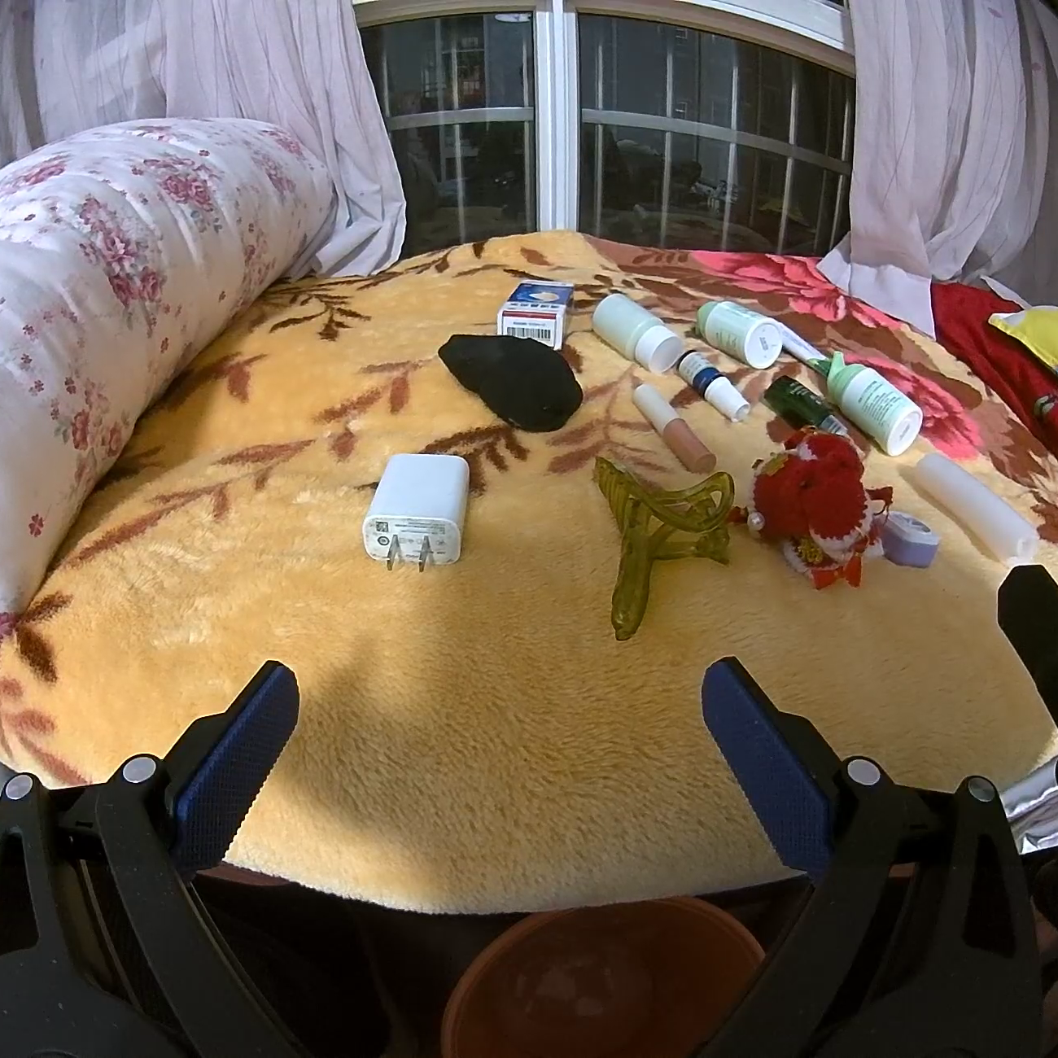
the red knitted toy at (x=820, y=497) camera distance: 16 centimeters.
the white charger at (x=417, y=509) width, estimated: 4 centimeters.
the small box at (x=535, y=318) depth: 36 centimeters.
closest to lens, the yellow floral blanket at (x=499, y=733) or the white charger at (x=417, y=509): The yellow floral blanket.
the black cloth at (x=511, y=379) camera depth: 28 centimeters.
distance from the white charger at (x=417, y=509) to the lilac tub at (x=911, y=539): 23 centimeters.
